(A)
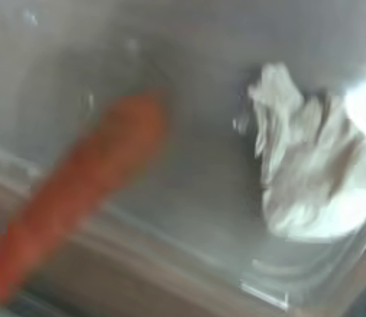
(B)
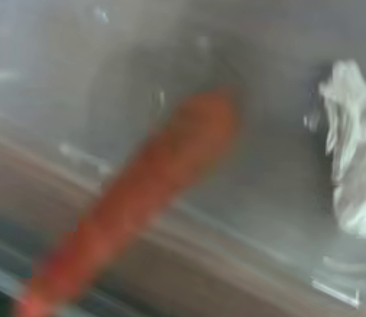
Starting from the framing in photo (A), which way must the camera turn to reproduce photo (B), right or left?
left
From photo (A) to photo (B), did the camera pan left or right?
left
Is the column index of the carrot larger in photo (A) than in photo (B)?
no
